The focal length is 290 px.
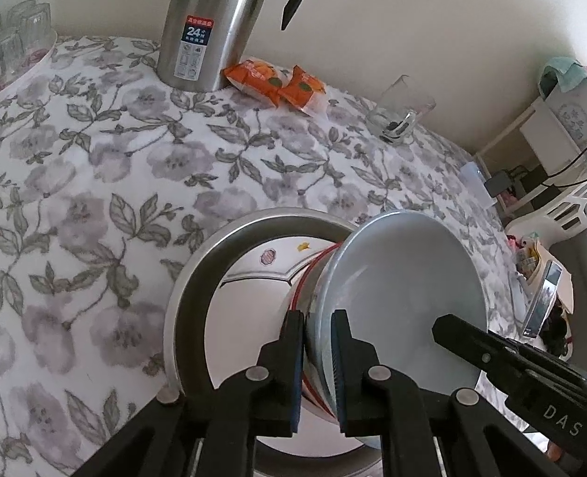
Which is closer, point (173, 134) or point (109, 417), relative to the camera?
point (109, 417)

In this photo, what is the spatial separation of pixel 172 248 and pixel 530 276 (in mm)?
694

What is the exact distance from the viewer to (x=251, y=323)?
221mm

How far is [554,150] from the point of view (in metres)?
0.460

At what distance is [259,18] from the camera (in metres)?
0.404

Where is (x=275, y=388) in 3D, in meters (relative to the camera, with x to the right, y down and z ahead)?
(-0.006, 0.044, 0.076)

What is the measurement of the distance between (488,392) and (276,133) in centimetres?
50.0

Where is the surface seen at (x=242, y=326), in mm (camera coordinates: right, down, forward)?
(-40, 68, 215)

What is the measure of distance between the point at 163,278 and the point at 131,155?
0.150m

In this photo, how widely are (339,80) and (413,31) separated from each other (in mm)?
194

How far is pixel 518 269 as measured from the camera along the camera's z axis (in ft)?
1.706

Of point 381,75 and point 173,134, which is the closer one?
point 173,134

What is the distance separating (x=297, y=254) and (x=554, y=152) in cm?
70.5

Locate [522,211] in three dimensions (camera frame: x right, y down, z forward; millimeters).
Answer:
(597, -77, 576)

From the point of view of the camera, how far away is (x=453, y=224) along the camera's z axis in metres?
0.459

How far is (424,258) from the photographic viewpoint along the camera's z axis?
14.8 cm

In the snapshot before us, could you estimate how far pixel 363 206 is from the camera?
38.1 centimetres

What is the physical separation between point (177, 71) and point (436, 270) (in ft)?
1.284

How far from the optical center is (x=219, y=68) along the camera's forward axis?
339mm

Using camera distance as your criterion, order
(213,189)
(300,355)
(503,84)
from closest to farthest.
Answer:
(300,355)
(213,189)
(503,84)

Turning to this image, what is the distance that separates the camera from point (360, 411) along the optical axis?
0.064 m

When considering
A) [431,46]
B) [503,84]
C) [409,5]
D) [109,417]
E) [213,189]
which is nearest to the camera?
[109,417]

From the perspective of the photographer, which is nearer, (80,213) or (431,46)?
(80,213)
